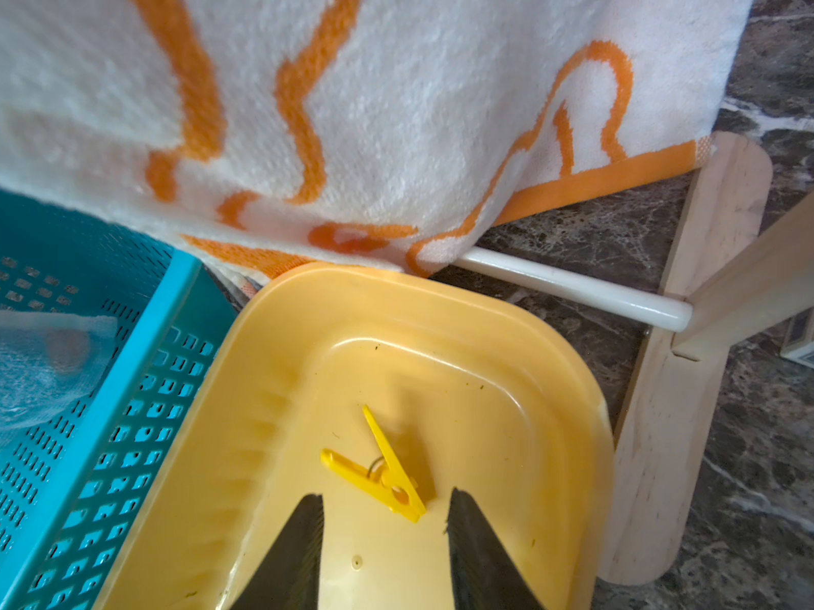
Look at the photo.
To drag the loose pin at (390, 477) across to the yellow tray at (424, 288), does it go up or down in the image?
up
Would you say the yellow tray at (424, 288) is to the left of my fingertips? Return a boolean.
false
